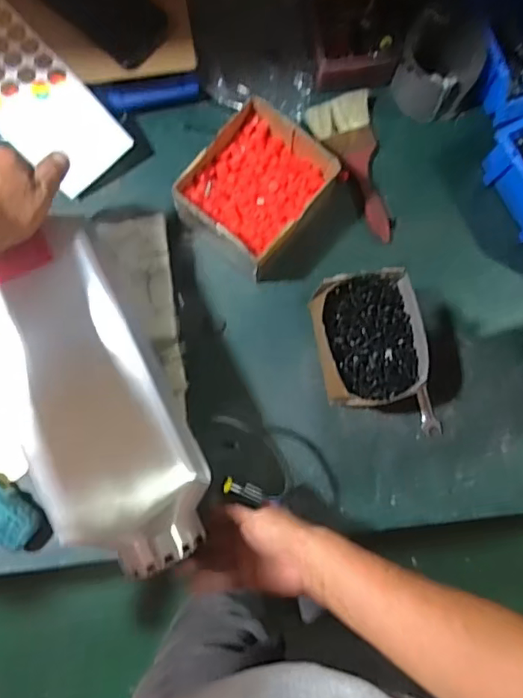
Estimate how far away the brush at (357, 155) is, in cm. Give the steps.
Opposite edges: (357, 89), (385, 243)
Physical size across the line of sight ≈ 20.3 cm
Size in the image = √((385 - 357)² + (243 - 89)²) = 157 px
Focal length ≈ 550 px
Distance = focal length × physical size / size in the image = 550 × 20.3 / 157 = 71.1 cm
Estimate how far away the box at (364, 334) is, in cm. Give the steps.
Opposite edges: (371, 272), (371, 407)
Physical size across the line of sight ≈ 16.1 cm
Size in the image = 407 - 272 = 135 px
Distance = focal length × physical size / size in the image = 550 × 16.1 / 135 = 65.6 cm
